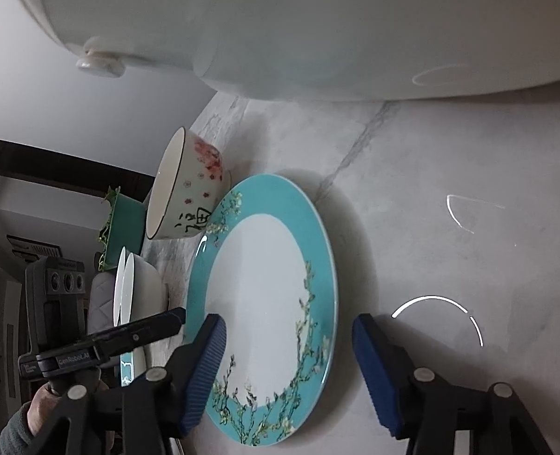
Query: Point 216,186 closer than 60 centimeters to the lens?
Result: yes
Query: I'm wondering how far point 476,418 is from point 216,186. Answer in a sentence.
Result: Point 216,186 and point 476,418 sit about 25.4 centimeters from each other.
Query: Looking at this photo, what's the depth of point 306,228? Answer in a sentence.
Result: Point 306,228 sits 16.8 centimeters from the camera.
